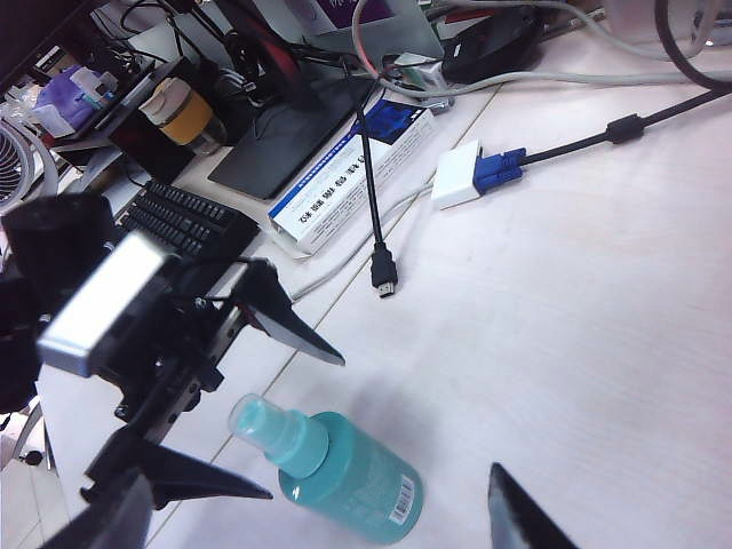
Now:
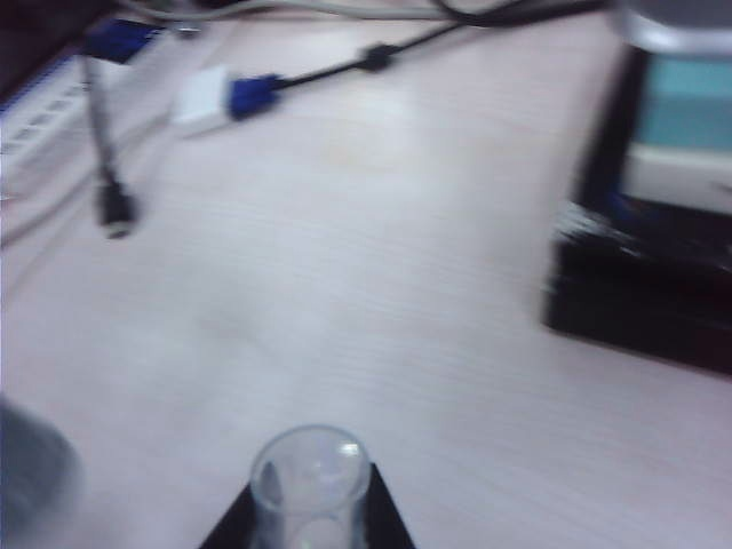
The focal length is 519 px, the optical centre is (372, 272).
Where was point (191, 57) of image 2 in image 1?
[447, 132]
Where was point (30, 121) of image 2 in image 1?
[323, 194]
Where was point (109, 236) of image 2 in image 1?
[379, 295]
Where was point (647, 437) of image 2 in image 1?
out of view
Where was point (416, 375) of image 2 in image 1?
[660, 472]
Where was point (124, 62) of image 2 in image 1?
[393, 142]
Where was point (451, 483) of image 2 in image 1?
out of view
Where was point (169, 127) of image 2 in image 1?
[429, 200]
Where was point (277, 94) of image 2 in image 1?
[525, 168]
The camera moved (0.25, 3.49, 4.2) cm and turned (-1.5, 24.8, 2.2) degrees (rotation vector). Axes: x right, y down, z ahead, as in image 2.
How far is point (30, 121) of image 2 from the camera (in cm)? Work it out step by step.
In image 1: (323, 194)
Lens distortion: small
Corrected for the turn = (323, 194) rotated by (1.5, -24.8, -2.2) degrees = (65, 174)
Shift in y = 174 - 121 = 53 px
Pixels from centre = 174 - 272 = -98 px
Depth = (focal length * move down - pixels from centre * move ahead) / shift = (519 * 3.49 - (-98) * 4.2) / 53 = (1811.31 - (-411.6)) / 53 = 2222.91 / 53 = 41.9 cm
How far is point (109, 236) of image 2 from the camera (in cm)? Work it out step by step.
In image 1: (379, 295)
Lens distortion: small
Corrected for the turn = (379, 295) rotated by (1.5, -24.8, -2.2) degrees = (142, 287)
Shift in y = 287 - 236 = 51 px
Pixels from centre = 287 - 272 = 15 px
Depth = (focal length * move down - pixels from centre * move ahead) / shift = (519 * 3.49 - 15 * 4.2) / 51 = (1811.31 - 63) / 51 = 1748.31 / 51 = 34.3 cm
